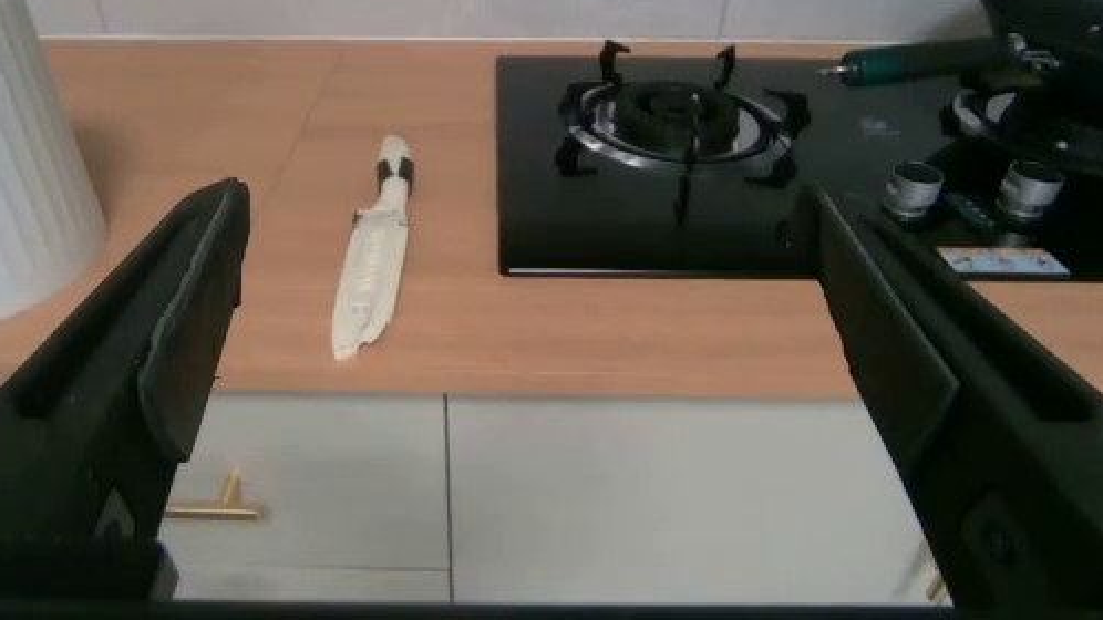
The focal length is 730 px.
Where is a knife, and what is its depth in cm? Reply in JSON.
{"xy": [370, 280], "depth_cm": 48.2}
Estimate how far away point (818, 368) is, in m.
0.446
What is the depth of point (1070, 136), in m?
0.623
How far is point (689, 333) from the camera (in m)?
0.469
